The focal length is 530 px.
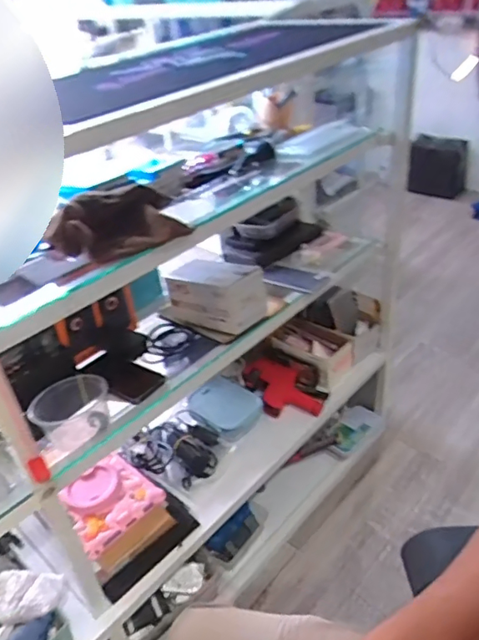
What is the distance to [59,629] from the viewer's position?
82.6 centimetres

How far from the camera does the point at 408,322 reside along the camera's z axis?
1898 mm

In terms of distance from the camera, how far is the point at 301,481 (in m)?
1.360

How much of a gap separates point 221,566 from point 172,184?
2.697ft

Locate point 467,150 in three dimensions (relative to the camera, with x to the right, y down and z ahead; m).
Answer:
(1.129, -0.836, 2.625)

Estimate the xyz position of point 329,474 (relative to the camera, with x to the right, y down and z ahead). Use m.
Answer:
(0.233, 0.400, 1.380)

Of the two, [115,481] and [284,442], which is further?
[284,442]

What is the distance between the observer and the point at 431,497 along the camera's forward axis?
1.395 m

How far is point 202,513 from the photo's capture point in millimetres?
1032

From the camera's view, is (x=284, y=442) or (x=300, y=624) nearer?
(x=300, y=624)

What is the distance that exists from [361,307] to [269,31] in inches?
26.61

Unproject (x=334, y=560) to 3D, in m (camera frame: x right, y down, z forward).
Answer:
(0.219, 0.554, 1.227)

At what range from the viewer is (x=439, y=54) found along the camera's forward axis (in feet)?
7.240

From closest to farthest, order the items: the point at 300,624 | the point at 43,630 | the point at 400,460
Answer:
the point at 300,624 → the point at 43,630 → the point at 400,460

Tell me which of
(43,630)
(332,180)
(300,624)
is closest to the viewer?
(300,624)

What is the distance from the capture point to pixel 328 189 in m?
2.060

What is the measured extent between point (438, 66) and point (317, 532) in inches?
77.97

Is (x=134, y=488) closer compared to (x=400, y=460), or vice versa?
(x=134, y=488)

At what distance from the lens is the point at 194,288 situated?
3.267 feet

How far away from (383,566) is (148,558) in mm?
561

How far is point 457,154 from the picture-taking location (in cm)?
260.7

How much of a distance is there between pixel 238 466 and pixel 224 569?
0.817 ft

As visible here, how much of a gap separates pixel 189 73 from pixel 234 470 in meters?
0.762
